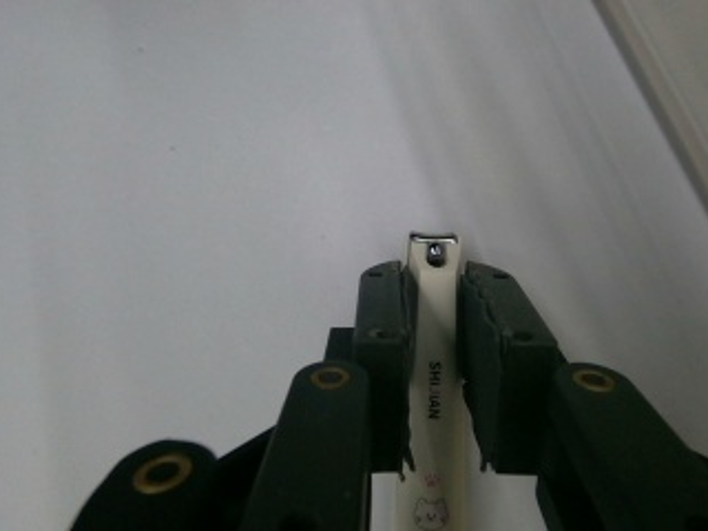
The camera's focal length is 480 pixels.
Has pixel (273, 417) got more than 90 millimeters of space between it and the camera? (yes/no)
=> yes
Has pixel (116, 138) got more than 300 millimeters of space between it and the camera? (yes/no)
=> no
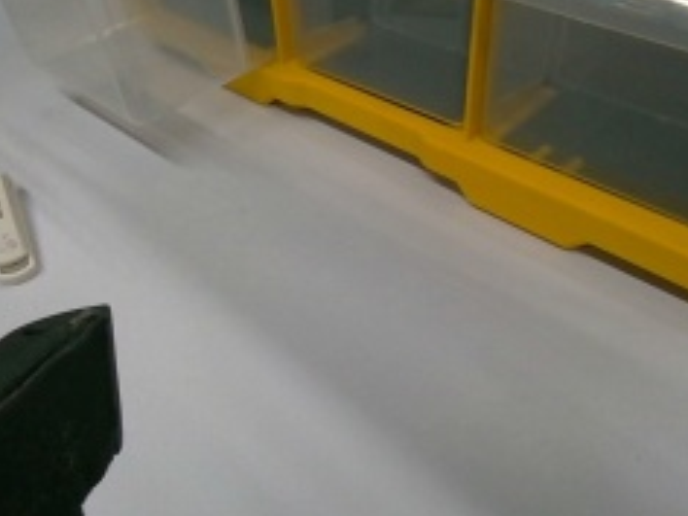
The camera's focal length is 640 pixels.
Has pixel (77, 476) got more than 130 millimeters of space between it and the camera? (yes/no)
=> no
Has pixel (275, 464) got more than 300 millimeters of space between it and the camera? (yes/no)
=> no
